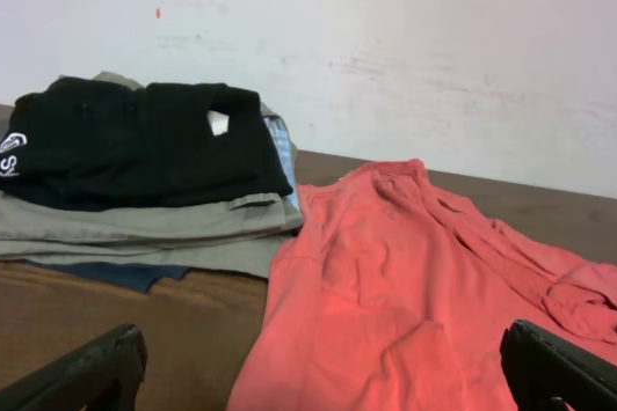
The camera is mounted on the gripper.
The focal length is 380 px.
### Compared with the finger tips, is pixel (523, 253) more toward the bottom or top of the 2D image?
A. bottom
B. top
B

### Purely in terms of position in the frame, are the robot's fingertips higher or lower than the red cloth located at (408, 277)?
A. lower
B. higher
A

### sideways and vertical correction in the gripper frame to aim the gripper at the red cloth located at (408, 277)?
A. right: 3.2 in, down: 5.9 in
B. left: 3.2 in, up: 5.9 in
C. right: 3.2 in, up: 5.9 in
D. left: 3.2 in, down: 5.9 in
A

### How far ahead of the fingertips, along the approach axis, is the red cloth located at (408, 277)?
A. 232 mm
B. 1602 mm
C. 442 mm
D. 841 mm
A

